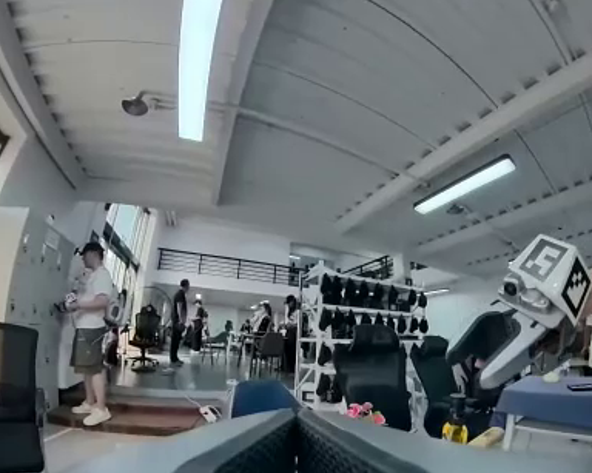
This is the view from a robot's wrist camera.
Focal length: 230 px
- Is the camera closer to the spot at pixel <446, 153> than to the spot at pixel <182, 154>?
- yes
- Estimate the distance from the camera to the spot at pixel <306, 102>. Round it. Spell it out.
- two hundred ten centimetres
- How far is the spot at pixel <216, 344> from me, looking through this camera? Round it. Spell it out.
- four hundred eighty-eight centimetres
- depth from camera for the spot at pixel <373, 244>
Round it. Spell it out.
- four hundred thirty-nine centimetres
